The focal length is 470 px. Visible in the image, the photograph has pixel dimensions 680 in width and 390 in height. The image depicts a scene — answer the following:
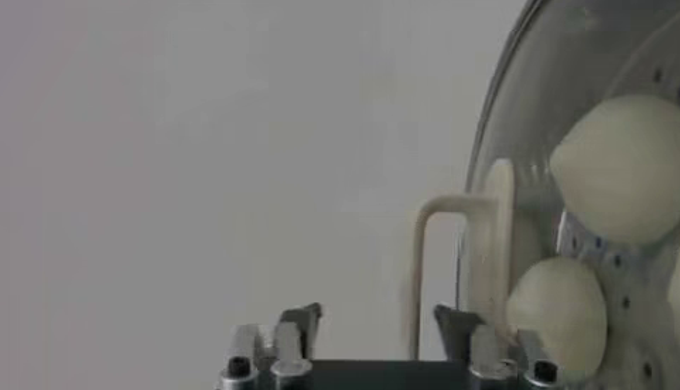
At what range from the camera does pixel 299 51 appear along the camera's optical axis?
54.1cm

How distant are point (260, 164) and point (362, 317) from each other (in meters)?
0.21

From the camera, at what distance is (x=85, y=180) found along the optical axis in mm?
534

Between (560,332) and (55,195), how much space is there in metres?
0.53

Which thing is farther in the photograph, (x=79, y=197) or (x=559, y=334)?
(x=79, y=197)

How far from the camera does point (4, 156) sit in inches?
21.05

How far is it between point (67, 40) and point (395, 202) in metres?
0.42

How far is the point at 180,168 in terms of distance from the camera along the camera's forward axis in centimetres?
53.6

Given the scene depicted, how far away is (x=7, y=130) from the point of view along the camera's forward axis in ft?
1.76

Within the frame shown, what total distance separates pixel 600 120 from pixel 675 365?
0.401ft

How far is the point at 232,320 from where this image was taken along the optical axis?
1.709ft

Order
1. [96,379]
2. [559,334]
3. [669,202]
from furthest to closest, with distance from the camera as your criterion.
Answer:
[96,379]
[559,334]
[669,202]

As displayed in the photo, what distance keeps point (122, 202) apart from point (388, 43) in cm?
35.1

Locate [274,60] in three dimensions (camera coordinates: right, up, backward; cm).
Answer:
(-7.5, 15.6, -54.3)

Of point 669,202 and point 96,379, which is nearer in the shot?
point 669,202

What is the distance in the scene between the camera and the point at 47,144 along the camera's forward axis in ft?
1.76

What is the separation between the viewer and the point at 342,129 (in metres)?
0.54

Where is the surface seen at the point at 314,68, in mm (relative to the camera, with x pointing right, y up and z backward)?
(-29, 145, -539)

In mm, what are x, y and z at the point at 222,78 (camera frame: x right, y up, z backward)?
(-135, 134, -543)

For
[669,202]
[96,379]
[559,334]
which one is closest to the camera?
[669,202]

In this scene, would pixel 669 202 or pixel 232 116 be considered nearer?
pixel 669 202

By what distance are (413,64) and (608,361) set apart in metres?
0.37

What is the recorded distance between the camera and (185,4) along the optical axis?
21.46 inches
